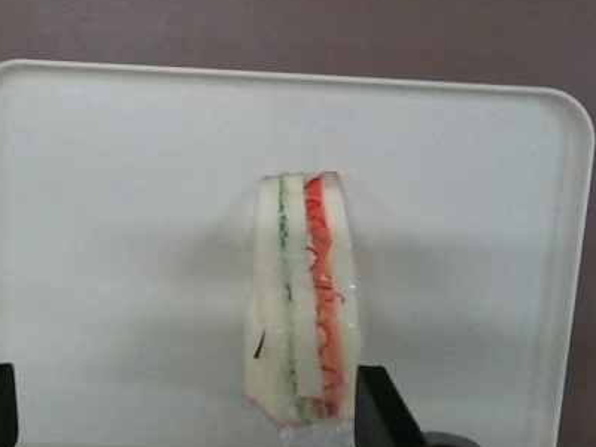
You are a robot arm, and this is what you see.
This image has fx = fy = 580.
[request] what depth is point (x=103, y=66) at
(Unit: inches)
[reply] 13 inches
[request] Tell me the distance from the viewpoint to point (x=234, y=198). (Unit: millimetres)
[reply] 357 millimetres
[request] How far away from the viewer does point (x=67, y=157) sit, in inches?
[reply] 13 inches
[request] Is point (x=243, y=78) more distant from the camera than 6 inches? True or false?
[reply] true
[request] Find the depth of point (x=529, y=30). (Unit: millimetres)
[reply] 360 millimetres
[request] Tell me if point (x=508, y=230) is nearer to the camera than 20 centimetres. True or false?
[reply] false
